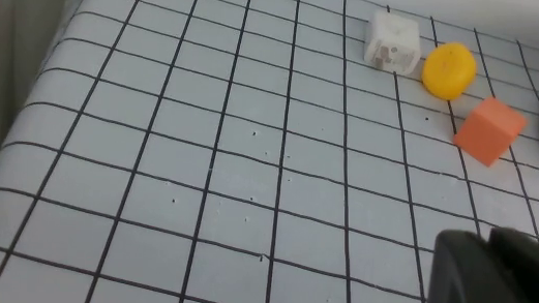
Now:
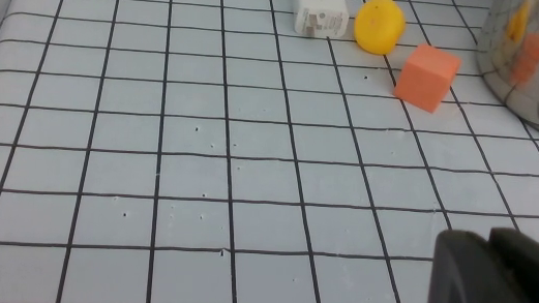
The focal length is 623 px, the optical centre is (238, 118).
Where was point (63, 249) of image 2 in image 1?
[111, 221]
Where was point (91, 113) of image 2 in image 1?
[156, 97]
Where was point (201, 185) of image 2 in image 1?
[250, 189]
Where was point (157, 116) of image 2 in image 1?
[218, 113]
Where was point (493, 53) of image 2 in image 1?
out of view
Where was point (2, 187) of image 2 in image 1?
[63, 150]
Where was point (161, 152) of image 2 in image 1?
[217, 149]
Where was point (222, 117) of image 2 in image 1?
[281, 127]
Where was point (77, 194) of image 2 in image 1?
[131, 172]
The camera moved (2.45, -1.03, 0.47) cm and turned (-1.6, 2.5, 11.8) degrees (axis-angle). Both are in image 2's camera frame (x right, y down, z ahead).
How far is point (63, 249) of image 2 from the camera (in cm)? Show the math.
Match in image 1: (111, 221)
Lens distortion: small
With the camera's turn undone = (111, 221) rotated by (1.6, -2.5, -11.8) degrees = (105, 231)
Parallax in x = 105 - 63 = 42 px
Pixels from centre = 105 - 238 = -133 px
Depth = (focal length × move right - pixels from centre × move ahead) / parallax = (623 × 2.45 - (-133) × 0.47) / 42 = (1526.35 - (-62.51)) / 42 = 1588.86 / 42 = 37.8 cm
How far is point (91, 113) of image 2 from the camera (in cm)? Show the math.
Match in image 1: (156, 97)
Lens distortion: small
With the camera's turn undone = (156, 97) rotated by (1.6, -2.5, -11.8) degrees = (124, 100)
Parallax in x = 124 - 91 = 33 px
Pixels from centre = 124 - 238 = -114 px
Depth = (focal length × move right - pixels from centre × move ahead) / parallax = (623 × 2.45 - (-114) × 0.47) / 33 = (1526.35 - (-53.58)) / 33 = 1579.93 / 33 = 47.9 cm
